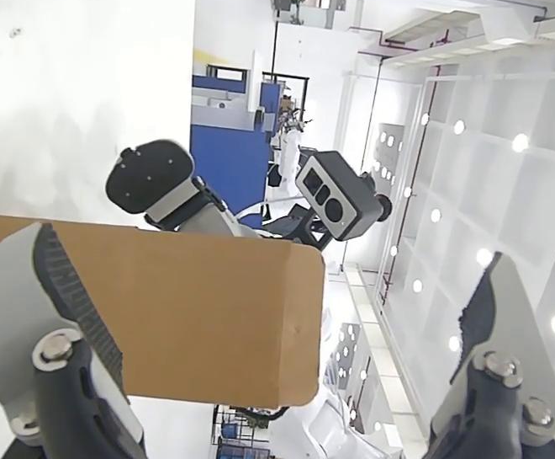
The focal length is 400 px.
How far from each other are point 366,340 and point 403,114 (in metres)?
3.879

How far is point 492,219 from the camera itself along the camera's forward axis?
5.211 m

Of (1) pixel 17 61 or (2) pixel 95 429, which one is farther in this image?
(1) pixel 17 61

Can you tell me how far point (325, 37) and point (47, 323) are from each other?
7.025m

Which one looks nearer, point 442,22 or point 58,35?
point 58,35

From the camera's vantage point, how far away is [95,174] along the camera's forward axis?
1.093 feet

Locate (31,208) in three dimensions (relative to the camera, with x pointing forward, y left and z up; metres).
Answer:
(0.246, 0.152, 0.013)

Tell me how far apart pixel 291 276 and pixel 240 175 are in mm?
1038

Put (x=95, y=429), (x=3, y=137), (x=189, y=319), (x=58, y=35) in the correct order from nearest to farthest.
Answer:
(x=95, y=429)
(x=189, y=319)
(x=3, y=137)
(x=58, y=35)

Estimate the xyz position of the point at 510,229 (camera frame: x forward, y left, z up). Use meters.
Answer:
(4.859, -2.865, 0.002)

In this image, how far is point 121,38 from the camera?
0.355 metres

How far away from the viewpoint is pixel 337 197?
0.293m

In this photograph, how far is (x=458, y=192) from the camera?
5.984 metres

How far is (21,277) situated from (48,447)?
3.8cm

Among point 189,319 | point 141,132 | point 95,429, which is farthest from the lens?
point 141,132

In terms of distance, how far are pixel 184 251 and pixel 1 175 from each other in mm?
113

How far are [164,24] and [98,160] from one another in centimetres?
22.1

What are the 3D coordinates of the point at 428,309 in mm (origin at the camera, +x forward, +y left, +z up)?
(6317, -2399, -1268)

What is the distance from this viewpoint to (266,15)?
6.510m

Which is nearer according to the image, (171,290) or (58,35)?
(171,290)

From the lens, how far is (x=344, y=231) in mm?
295

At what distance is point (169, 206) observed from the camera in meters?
0.292

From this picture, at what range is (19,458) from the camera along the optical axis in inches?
2.98
